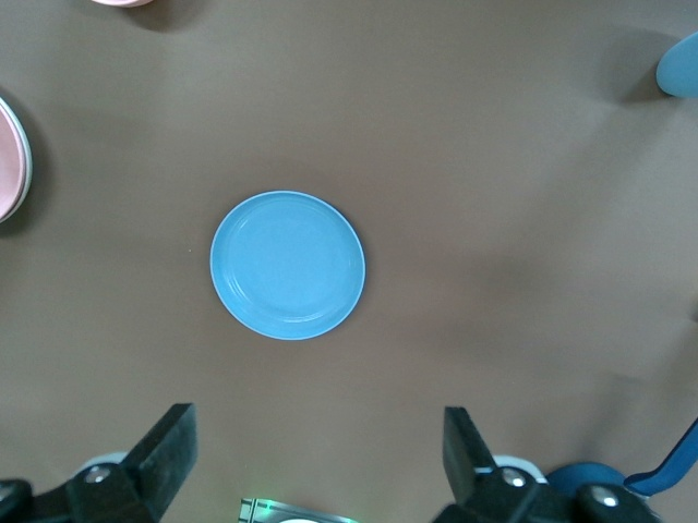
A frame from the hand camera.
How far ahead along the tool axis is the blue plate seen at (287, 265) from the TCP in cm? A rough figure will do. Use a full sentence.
Along the tool axis, the blue plate seen at (287, 265) sits beyond the tool tip by 40 centimetres.

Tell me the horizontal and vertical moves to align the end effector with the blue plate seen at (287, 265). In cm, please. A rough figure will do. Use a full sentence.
In its own frame, the gripper should go toward the blue plate seen at (287, 265) by 7 centimetres to the left and 1 centimetre up.

